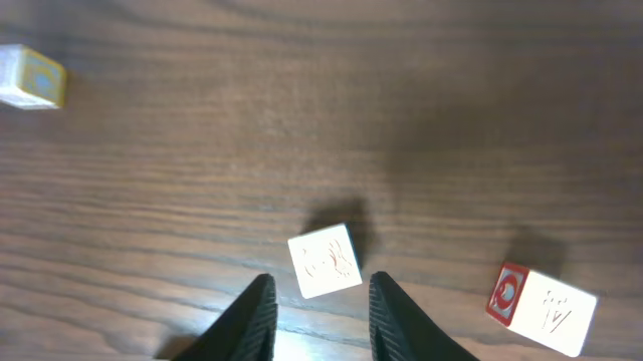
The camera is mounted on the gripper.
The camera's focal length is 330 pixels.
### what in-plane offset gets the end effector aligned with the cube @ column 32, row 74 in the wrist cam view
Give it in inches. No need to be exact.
7 left; 2 up

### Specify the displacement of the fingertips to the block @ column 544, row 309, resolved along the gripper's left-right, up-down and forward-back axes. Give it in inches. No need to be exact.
4 right; 2 down; 2 forward

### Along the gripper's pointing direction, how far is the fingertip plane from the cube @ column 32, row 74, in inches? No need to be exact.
6

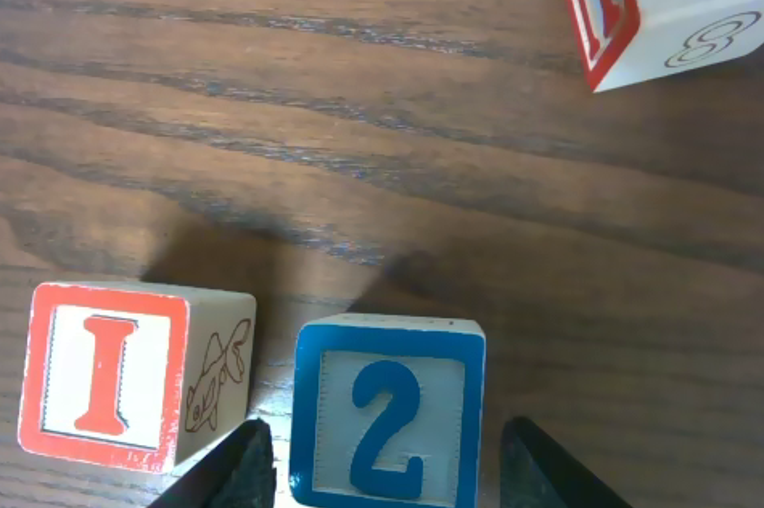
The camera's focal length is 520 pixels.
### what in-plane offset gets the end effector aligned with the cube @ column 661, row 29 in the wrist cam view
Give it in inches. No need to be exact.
2 right; 3 up

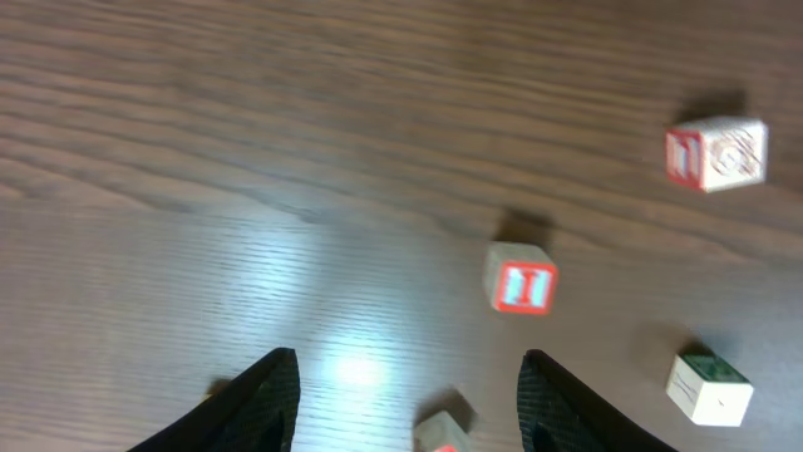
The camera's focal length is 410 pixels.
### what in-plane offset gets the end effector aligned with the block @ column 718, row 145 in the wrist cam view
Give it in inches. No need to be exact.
6 right; 1 up

